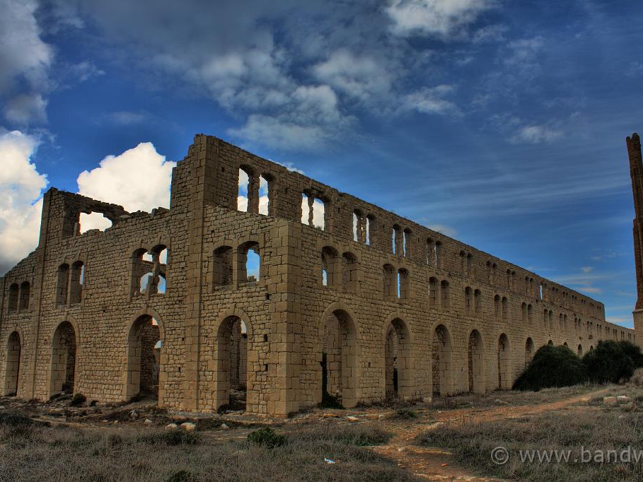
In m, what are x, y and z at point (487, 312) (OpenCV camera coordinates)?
(9.83, 4.21, 31.74)

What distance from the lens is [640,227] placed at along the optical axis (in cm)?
3974

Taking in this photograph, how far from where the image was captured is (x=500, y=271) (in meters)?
36.4

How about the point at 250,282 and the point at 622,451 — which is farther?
the point at 250,282

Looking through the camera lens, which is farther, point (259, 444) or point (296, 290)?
point (296, 290)

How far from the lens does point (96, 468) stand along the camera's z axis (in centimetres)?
866

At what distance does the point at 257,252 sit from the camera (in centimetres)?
1925

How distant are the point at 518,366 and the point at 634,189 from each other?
55.8 feet

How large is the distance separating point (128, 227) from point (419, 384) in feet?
46.8

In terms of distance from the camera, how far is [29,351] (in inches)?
1000

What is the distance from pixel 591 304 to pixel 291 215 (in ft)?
154

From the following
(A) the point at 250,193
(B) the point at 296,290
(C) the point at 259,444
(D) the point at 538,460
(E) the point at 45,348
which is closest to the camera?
(D) the point at 538,460

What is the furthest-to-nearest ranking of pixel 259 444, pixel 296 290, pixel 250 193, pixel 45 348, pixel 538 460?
pixel 45 348 > pixel 250 193 > pixel 296 290 > pixel 259 444 > pixel 538 460

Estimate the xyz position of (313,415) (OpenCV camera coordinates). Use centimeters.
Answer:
(-26, 539, 1663)

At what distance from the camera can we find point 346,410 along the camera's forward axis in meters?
17.8

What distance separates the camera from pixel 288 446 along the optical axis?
11028 millimetres

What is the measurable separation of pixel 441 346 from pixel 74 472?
71.1 feet

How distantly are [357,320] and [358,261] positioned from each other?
7.65 ft

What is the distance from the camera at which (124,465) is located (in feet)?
29.8

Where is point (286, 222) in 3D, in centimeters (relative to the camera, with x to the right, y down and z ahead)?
(-115, -59, 1757)

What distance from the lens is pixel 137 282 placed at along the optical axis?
72.6 feet

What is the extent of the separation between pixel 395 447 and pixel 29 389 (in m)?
19.9

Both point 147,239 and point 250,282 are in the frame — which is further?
point 147,239
